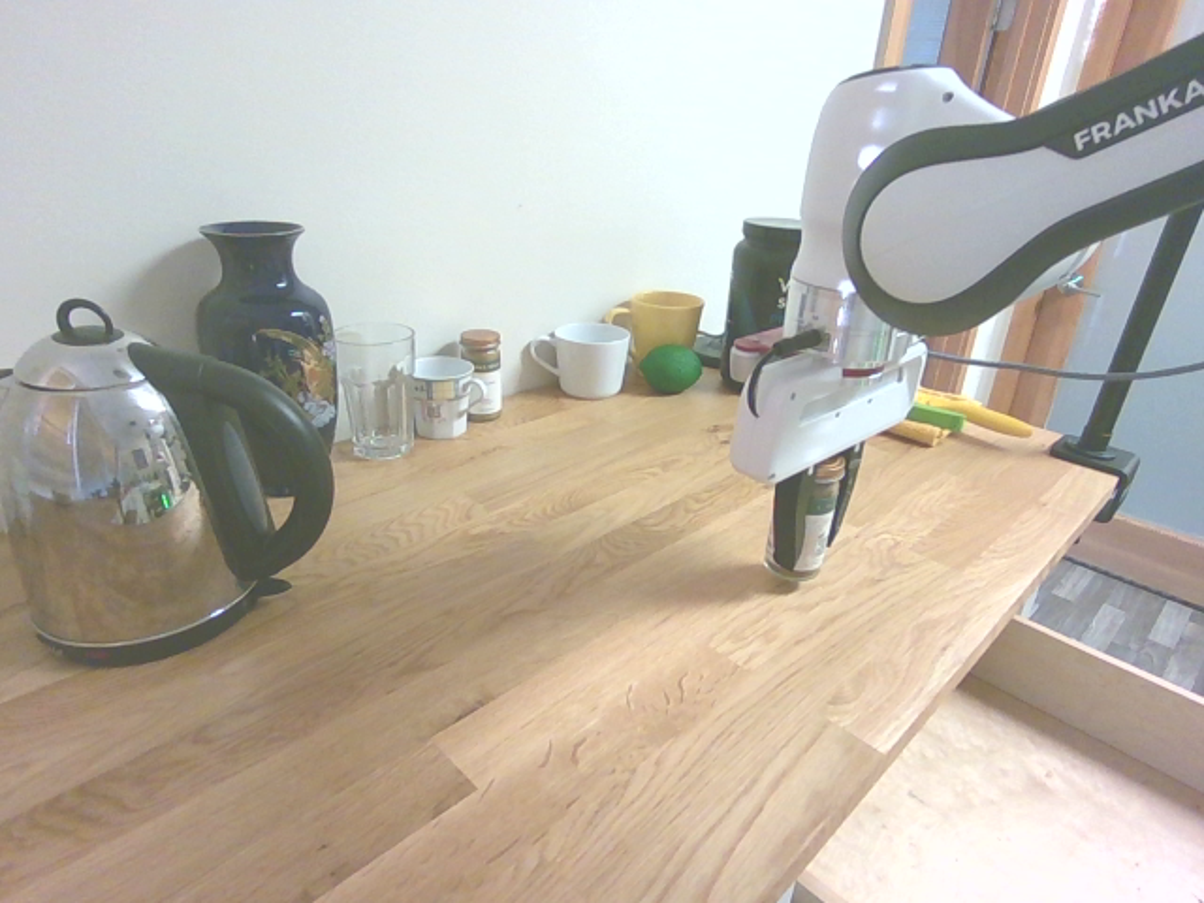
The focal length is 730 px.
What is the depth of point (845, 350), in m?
0.496
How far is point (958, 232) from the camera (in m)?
0.342
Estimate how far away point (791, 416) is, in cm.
49.1
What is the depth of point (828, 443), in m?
0.537
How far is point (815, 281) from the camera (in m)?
0.491
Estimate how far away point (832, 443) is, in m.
0.542
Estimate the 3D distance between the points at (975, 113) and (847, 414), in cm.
20.8
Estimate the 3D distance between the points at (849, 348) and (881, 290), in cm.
12.1
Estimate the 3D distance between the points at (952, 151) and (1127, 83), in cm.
6.7
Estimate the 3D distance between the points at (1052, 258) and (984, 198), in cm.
4.1
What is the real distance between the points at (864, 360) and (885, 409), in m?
0.083
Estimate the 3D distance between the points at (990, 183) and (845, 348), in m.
0.171
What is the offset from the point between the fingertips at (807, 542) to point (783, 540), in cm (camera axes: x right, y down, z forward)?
-2.5, -0.4, -1.9
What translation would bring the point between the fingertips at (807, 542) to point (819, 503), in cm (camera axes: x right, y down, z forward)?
1.1, -3.3, 0.5
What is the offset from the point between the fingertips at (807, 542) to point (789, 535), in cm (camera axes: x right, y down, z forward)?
-2.2, -0.9, -2.7
